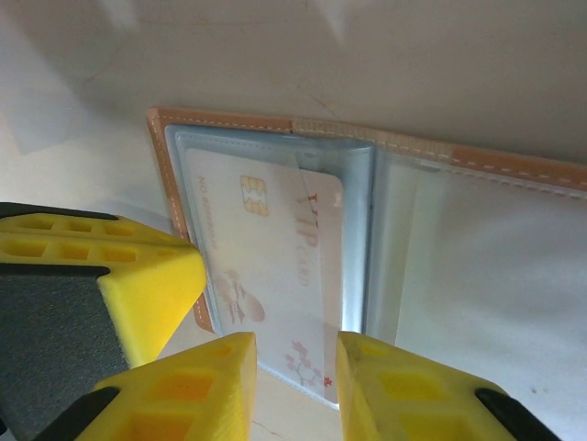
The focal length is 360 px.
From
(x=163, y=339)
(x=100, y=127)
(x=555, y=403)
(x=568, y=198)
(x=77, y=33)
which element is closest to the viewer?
(x=568, y=198)

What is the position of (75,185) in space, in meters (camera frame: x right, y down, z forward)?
(-0.121, -0.020, 0.201)

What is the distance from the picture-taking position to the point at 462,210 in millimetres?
83

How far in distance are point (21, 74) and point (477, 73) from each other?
0.208 meters

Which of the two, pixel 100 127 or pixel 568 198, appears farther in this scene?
pixel 100 127

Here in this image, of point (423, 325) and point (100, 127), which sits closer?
point (423, 325)

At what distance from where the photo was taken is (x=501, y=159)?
0.240 ft

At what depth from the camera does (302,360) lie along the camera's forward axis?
0.124 metres

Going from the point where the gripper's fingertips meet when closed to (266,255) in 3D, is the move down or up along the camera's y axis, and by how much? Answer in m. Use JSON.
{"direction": "up", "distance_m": 0.023}

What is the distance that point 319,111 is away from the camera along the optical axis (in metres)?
0.093

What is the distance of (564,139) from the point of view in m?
0.067

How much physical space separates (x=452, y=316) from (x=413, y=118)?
0.054m

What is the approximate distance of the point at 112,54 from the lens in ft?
0.430

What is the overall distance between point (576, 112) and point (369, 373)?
0.199ft

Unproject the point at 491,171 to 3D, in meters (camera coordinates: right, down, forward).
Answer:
(0.042, -0.010, 0.075)

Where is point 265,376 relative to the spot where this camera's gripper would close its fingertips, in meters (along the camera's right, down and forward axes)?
(-0.014, 0.042, 0.080)

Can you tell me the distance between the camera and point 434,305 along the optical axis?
9.9 centimetres

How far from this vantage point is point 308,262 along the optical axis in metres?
0.101

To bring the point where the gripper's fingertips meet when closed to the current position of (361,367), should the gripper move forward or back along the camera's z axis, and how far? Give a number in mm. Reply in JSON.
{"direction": "back", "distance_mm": 23}

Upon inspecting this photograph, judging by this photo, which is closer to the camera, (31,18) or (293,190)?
(293,190)

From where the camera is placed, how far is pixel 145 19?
0.114 meters

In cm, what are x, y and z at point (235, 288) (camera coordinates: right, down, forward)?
(-2.0, 2.4, 12.9)

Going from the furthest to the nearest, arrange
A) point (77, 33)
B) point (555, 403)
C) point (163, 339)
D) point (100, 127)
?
1. point (100, 127)
2. point (77, 33)
3. point (163, 339)
4. point (555, 403)

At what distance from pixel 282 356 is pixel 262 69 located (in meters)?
0.096

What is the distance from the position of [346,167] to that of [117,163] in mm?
122

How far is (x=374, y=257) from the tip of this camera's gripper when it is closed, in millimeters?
32
